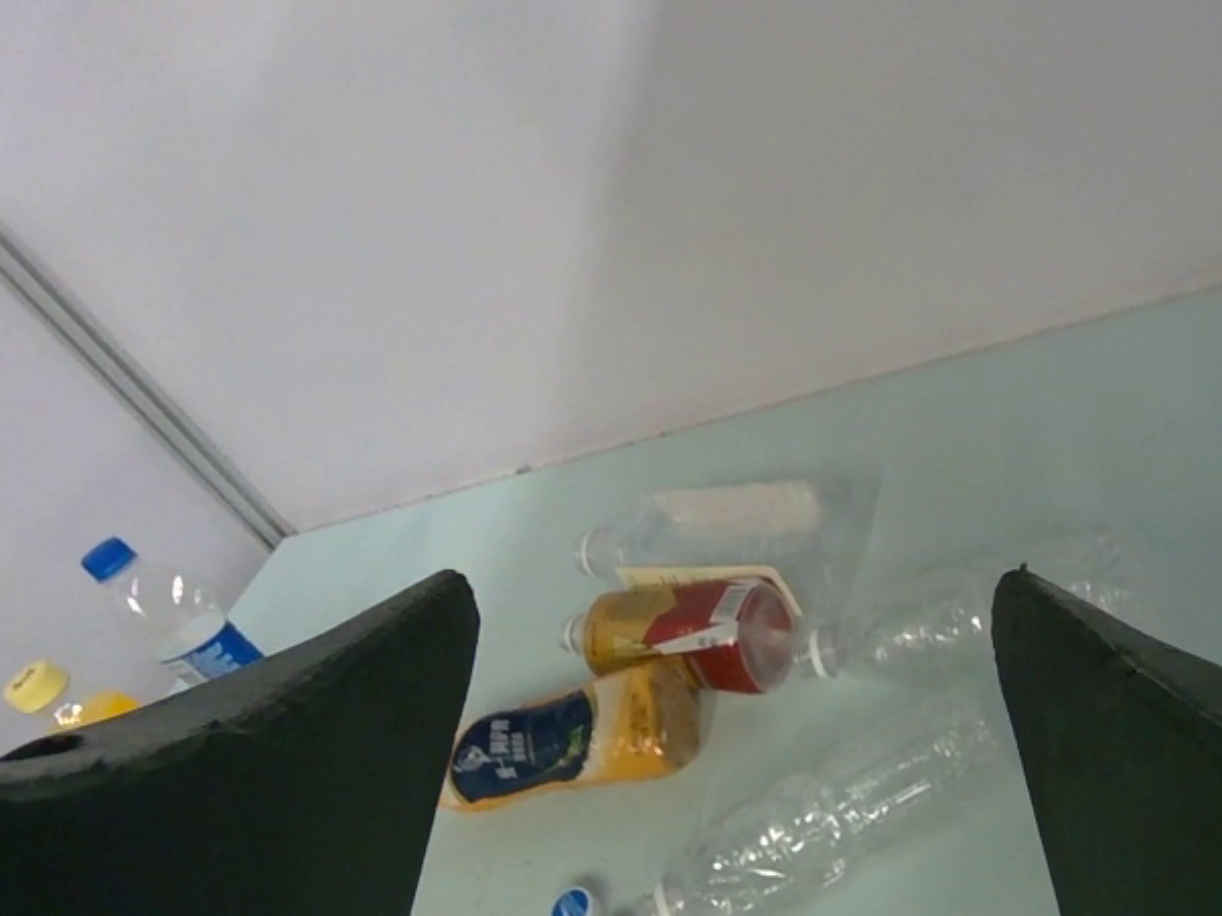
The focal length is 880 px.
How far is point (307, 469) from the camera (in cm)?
104.2
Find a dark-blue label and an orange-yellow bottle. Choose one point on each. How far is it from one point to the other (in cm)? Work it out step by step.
Dark-blue label: at (521, 750), depth ≈ 56.3 cm
Orange-yellow bottle: at (604, 734), depth ≈ 54.7 cm
Offset across the image ≈ 5.8 cm
Depth offset = 56.3 - 54.7 = 1.6 cm
Total distance = √(offset across the image² + depth offset²) = √(5.8² + 1.6²) = 6.0 cm
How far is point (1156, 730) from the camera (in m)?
0.09
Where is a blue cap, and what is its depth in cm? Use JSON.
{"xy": [110, 558], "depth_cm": 62.4}
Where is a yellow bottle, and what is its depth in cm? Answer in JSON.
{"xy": [37, 698], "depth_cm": 54.2}
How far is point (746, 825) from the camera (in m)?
0.51
